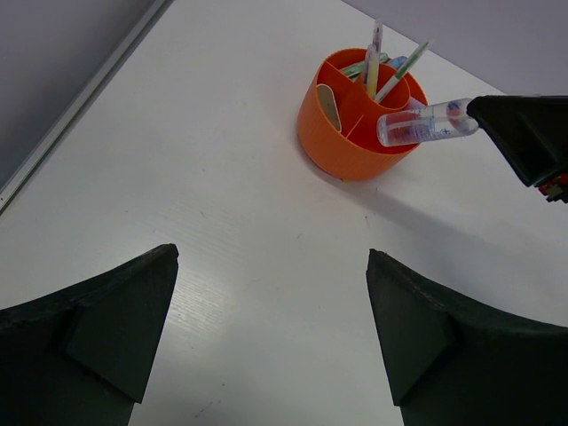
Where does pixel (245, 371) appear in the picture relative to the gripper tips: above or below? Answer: below
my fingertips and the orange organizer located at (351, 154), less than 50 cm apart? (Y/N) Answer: Y
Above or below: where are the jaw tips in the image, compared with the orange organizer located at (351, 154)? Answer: below
